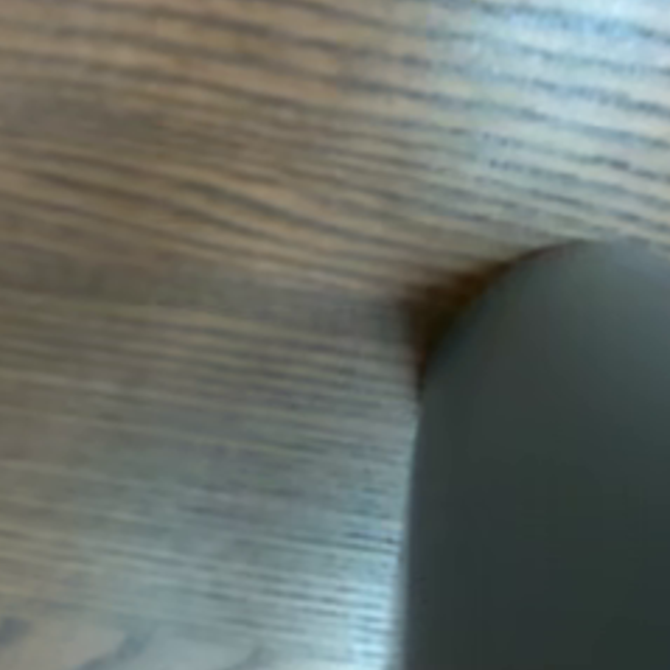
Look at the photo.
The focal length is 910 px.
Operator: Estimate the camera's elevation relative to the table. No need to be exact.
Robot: It's 19 centimetres up.
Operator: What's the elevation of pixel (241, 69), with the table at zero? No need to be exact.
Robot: It's 0 centimetres up.
